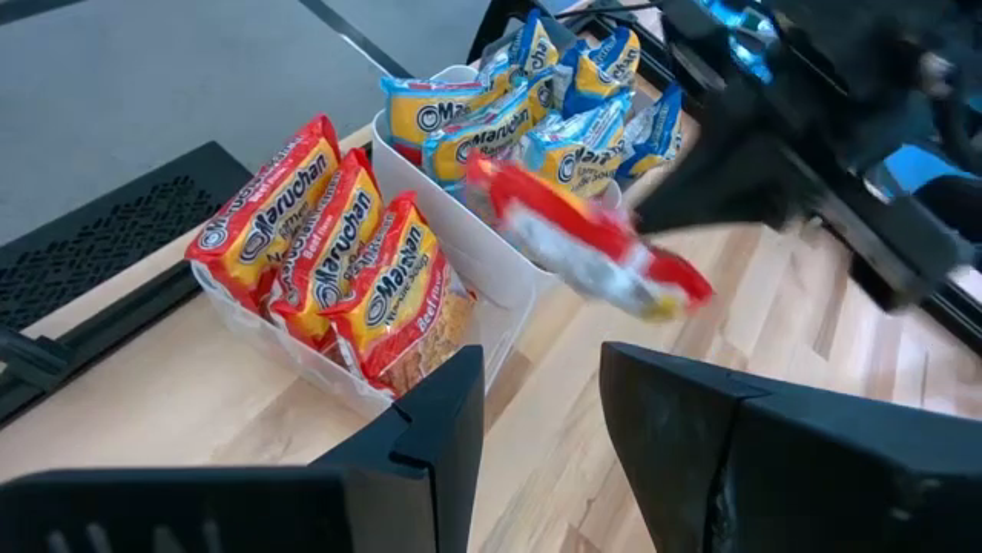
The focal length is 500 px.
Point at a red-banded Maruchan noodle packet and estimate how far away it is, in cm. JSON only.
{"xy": [312, 284], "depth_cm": 29.4}
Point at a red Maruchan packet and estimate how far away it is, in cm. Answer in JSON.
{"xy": [237, 251], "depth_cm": 27.7}
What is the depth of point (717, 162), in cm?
23.8
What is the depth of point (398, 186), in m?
0.40
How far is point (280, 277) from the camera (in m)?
0.30
